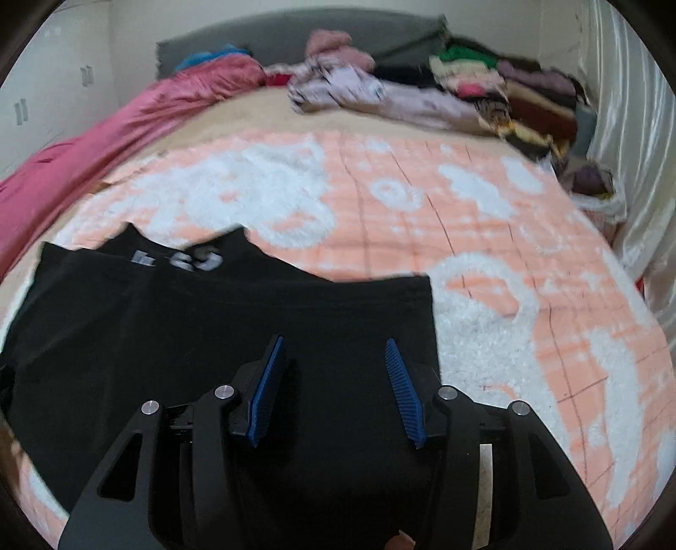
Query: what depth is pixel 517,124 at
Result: 96.9 centimetres
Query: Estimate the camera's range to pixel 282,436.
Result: 9.9 centimetres
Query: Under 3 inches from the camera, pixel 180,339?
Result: no
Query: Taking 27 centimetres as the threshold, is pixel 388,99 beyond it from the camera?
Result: yes
